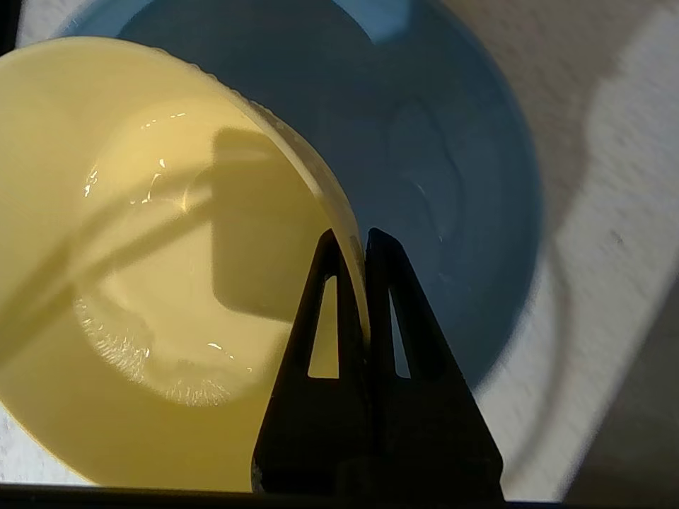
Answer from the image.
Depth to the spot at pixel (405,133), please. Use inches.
7.0 in
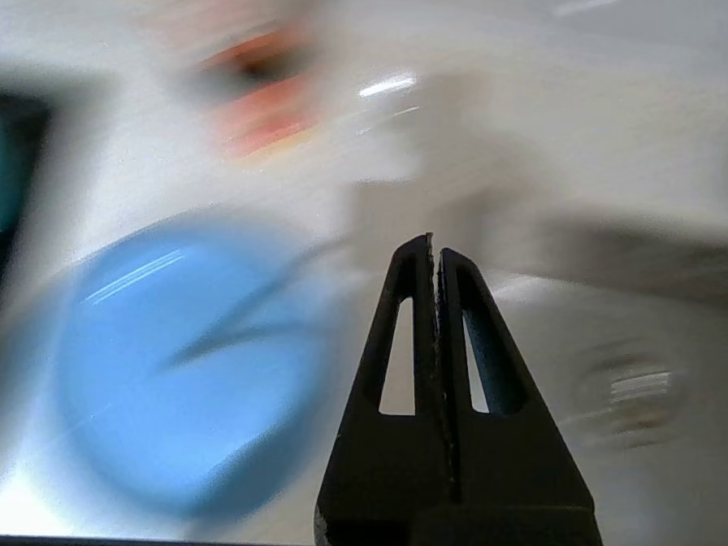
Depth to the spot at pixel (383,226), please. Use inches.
15.7 in
